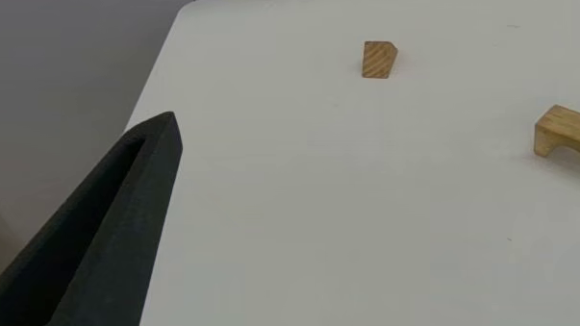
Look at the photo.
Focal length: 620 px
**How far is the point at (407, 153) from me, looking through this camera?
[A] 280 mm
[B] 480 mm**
[B] 480 mm

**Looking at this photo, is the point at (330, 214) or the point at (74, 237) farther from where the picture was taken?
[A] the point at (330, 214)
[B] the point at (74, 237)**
[A] the point at (330, 214)

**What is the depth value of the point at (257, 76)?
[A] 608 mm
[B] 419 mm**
[A] 608 mm

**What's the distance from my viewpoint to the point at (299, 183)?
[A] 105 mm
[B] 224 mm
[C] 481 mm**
[C] 481 mm

